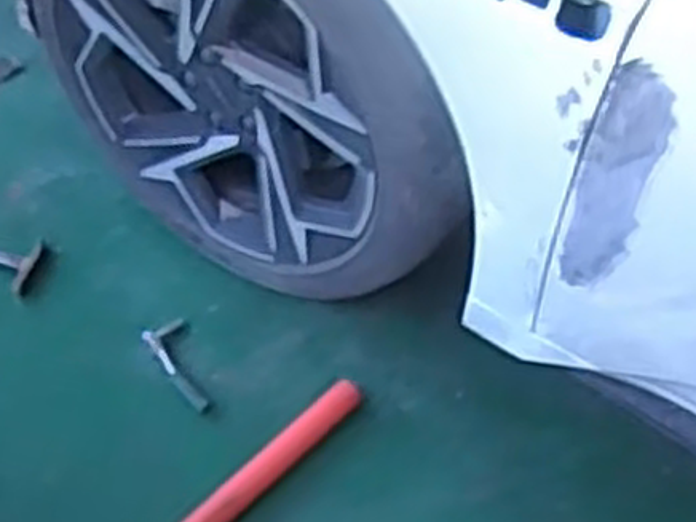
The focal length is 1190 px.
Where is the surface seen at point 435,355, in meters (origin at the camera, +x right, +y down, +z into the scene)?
(0.126, 0.136, 1.720)

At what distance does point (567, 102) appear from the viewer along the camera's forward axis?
117.5 cm

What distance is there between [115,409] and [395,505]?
40.2 cm

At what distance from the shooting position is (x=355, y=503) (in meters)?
1.568

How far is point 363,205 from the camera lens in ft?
4.935

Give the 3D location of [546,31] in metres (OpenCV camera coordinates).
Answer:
(0.188, -0.218, 1.146)

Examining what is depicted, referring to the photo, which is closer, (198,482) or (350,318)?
(198,482)

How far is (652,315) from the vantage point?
1.418m

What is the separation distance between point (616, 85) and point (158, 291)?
2.758 feet

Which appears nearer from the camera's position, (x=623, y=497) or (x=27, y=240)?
(x=623, y=497)

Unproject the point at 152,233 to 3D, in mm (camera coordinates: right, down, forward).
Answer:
(-303, -42, 1831)

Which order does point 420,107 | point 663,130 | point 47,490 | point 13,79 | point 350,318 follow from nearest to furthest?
1. point 663,130
2. point 420,107
3. point 47,490
4. point 350,318
5. point 13,79

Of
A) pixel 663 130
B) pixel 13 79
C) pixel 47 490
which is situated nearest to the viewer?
pixel 663 130

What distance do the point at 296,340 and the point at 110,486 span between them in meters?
0.345

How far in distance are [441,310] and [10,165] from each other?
28.58 inches

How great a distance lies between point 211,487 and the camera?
1546 millimetres

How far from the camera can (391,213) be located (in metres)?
1.481

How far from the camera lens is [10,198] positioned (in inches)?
72.55

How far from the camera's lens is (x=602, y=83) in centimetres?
113.5

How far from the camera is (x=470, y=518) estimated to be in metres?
1.581

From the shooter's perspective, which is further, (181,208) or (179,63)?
(181,208)

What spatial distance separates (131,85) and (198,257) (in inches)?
10.79

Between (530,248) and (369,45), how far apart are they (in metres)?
0.293
